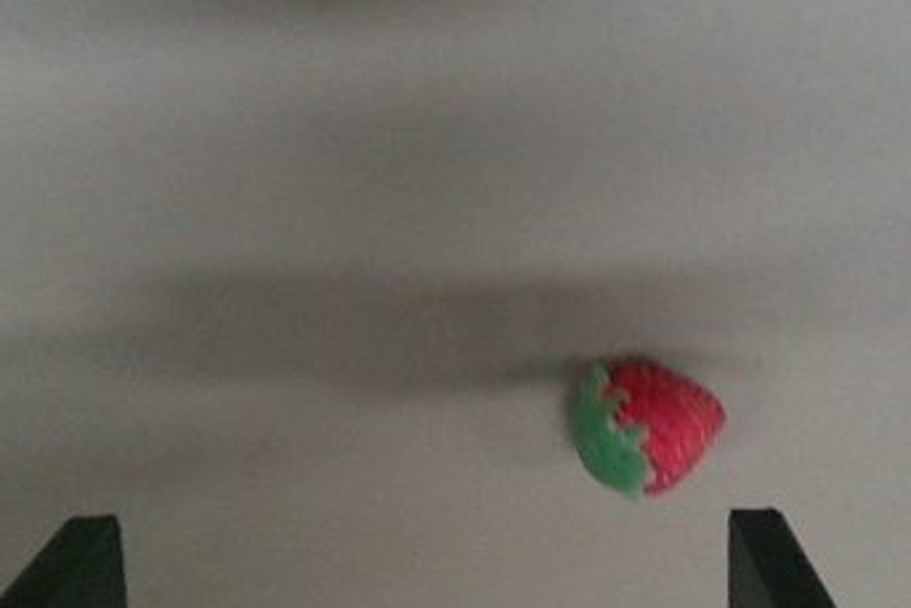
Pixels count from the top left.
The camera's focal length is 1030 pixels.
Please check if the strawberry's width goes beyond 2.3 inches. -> no
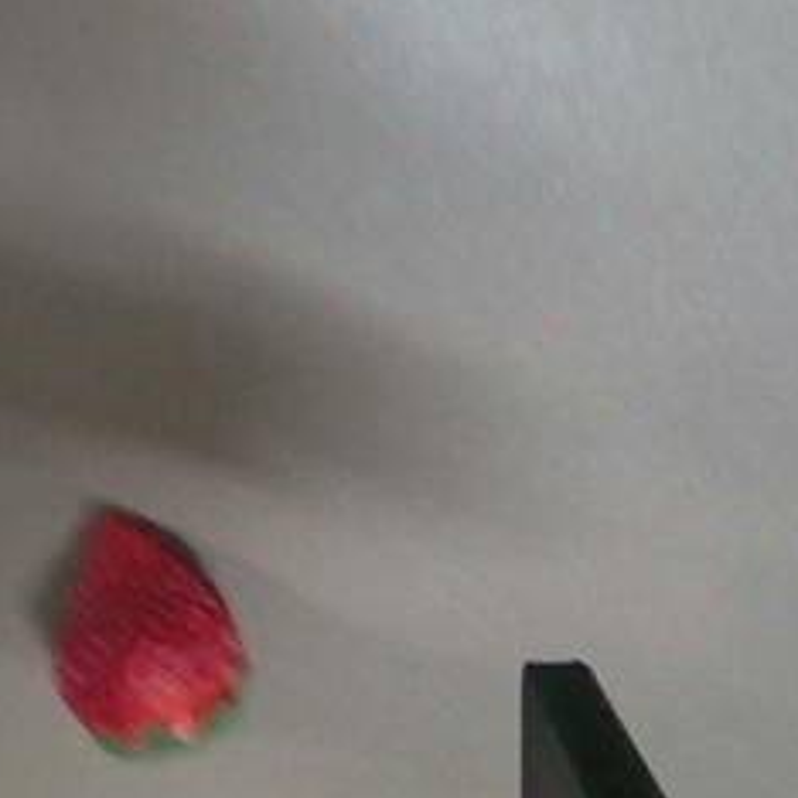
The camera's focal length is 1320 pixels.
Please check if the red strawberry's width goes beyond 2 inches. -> no
